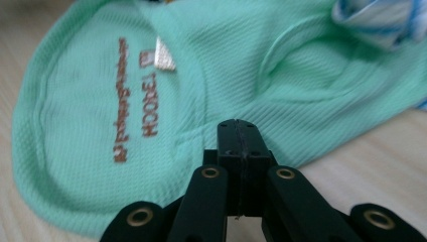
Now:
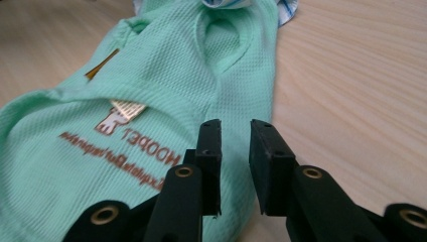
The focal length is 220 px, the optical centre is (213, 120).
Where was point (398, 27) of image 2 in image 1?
out of view
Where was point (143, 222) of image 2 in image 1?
on the gripper
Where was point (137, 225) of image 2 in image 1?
on the gripper
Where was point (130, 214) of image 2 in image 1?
on the gripper
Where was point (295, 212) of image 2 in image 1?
on the gripper
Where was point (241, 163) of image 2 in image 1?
hidden
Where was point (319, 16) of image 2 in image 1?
out of view
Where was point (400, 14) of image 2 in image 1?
out of view
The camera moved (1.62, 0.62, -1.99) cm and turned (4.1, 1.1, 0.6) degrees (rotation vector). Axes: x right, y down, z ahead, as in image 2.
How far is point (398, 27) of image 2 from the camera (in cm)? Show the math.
Same point in image 1: out of view, so can't triangulate
Depth by eye: about 17.5 cm
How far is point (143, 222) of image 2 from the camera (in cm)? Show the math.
Same point in image 1: it moves with the camera, so can't triangulate
Depth by eye: about 6.3 cm
